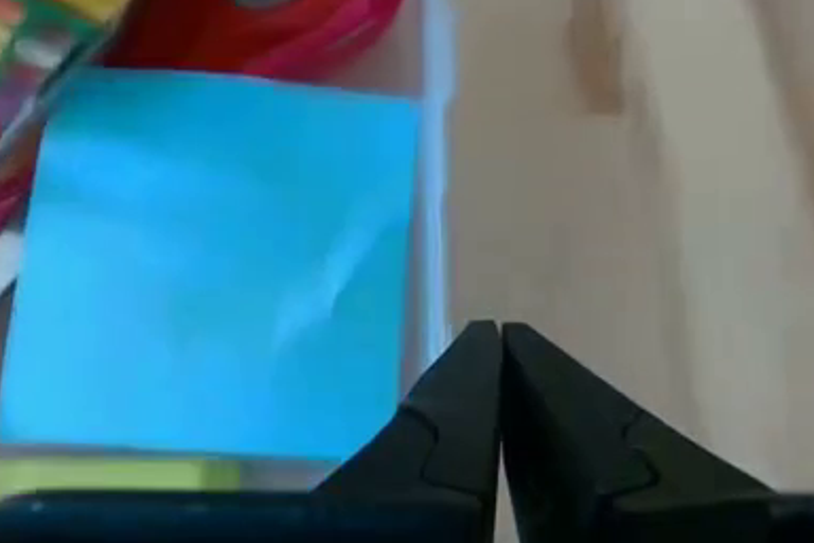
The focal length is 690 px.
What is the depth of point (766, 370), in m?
0.161
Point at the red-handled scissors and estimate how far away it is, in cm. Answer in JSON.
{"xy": [210, 20], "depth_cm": 16.2}
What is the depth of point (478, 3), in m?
0.199
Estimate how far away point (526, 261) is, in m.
0.168
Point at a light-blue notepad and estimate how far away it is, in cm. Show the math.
Pixel: (210, 323)
Endpoints: (25, 253), (406, 280)
Apparent size = √((406 - 25)² + (280 - 253)²) = 382 px
Real size ≈ 7.4 cm
Distance = focal length · real size / apparent size = 690 · 7.4 / 382 = 13.4 cm
